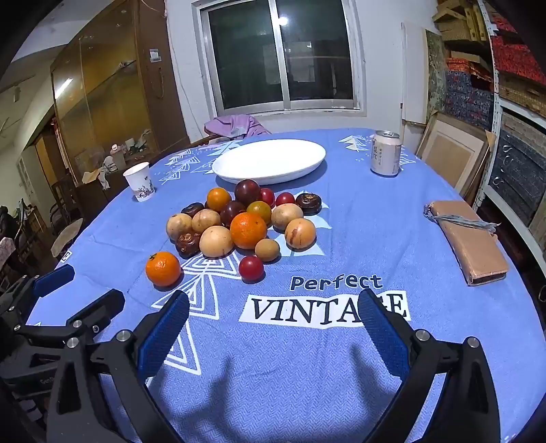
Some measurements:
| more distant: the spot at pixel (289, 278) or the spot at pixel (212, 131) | the spot at pixel (212, 131) |
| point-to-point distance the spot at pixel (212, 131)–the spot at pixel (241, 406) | 1.403 meters |
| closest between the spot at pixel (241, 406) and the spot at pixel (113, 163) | the spot at pixel (241, 406) |
